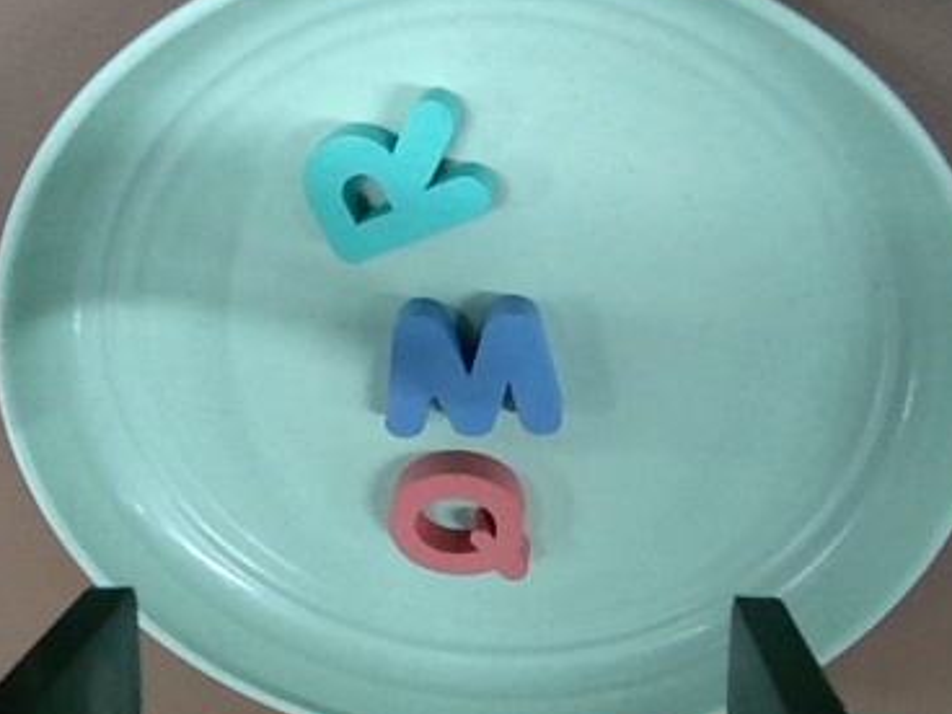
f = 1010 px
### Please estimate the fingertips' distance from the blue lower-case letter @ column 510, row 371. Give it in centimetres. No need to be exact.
Approximately 6 centimetres.

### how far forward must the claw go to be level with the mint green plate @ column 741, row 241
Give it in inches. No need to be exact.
2 inches more.

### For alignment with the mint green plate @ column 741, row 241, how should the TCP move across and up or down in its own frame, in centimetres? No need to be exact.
Move the gripper 6 centimetres right and 6 centimetres up.

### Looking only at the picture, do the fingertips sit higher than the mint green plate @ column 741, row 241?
No.

